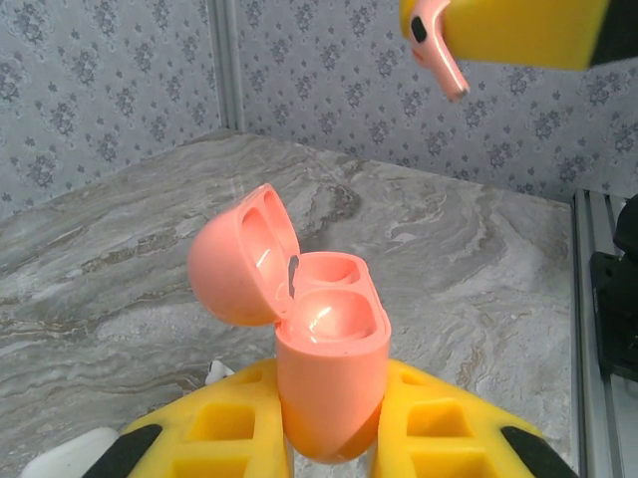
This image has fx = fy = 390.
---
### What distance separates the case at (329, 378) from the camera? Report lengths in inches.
2.5

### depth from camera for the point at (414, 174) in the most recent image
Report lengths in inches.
27.3

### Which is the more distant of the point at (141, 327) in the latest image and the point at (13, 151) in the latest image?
point at (13, 151) in the latest image

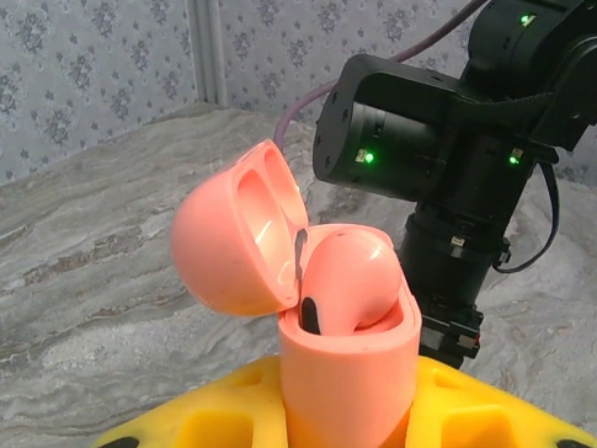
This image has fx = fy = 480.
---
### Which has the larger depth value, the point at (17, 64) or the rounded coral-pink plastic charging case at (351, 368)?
point at (17, 64)

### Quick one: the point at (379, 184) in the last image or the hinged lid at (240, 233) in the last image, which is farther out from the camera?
point at (379, 184) in the last image

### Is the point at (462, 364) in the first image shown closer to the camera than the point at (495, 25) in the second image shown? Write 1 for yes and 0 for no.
0

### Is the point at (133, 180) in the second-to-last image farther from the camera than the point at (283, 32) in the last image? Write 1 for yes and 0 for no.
0

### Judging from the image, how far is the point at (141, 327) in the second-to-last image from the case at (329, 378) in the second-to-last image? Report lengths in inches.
14.5

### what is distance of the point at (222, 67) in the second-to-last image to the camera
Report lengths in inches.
33.6

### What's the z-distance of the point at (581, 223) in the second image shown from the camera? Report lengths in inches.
21.4

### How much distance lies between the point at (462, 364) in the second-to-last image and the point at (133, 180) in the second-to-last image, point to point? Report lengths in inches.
22.4

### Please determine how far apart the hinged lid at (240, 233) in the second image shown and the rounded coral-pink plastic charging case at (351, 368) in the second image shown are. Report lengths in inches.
0.9

